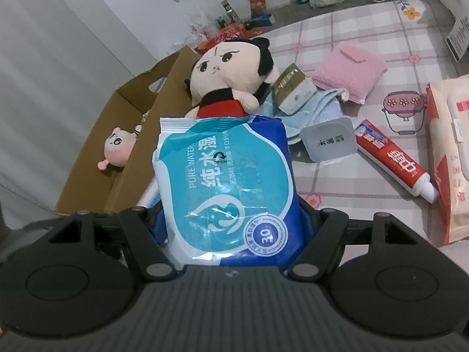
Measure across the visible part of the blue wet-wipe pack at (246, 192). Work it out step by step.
Real span ≈ 6.4 cm
Opposite edges: (161, 195), (296, 191)
Span in the image = √((296 − 161)² + (195 − 191)²) = 135 px
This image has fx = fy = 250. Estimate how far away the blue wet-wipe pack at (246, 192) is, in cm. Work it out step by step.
Distance from the camera = focal length × real span ÷ span in the image = 250 × 6.4 ÷ 135 = 11.9 cm
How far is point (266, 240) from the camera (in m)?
0.10
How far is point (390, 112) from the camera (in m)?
0.29
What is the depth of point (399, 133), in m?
0.27
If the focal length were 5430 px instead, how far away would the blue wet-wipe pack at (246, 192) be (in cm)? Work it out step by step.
Distance from the camera = focal length × real span ÷ span in the image = 5430 × 6.4 ÷ 135 = 257.4 cm
